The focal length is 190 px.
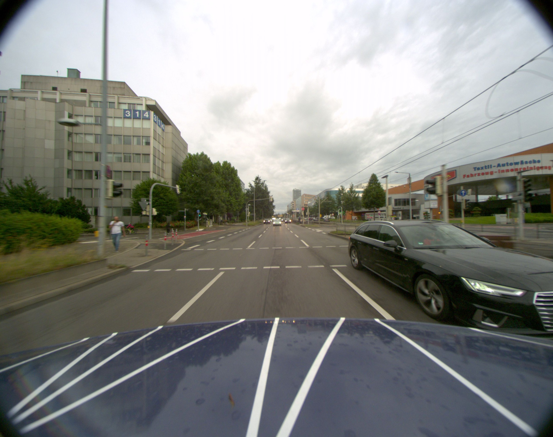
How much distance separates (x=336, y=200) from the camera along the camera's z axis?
78028 mm

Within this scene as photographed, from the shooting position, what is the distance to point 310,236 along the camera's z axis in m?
16.7

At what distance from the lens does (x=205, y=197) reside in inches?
1453

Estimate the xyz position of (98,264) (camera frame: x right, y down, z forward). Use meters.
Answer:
(-5.56, 1.35, 6.03)

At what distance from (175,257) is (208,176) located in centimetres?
3017

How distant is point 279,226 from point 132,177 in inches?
1124

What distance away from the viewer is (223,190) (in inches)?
1776

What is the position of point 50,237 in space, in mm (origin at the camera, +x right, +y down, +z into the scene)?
(-13106, 955, 11210)

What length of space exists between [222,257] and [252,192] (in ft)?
163

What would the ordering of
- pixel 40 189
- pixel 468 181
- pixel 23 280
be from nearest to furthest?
pixel 23 280, pixel 40 189, pixel 468 181

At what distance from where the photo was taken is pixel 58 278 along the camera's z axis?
4.79 metres

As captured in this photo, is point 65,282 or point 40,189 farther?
point 40,189

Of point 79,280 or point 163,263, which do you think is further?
point 163,263

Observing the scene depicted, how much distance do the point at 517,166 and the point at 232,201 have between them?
6920 centimetres

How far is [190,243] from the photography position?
1420cm

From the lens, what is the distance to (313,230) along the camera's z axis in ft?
78.7

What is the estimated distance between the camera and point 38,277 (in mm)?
4542

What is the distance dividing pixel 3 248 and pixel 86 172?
118ft

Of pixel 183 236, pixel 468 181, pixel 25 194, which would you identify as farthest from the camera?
pixel 468 181

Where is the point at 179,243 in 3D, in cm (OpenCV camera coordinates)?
(-711, 162, 1410)

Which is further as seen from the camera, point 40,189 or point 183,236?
point 40,189

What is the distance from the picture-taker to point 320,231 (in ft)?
72.0

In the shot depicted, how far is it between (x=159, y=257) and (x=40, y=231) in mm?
7558
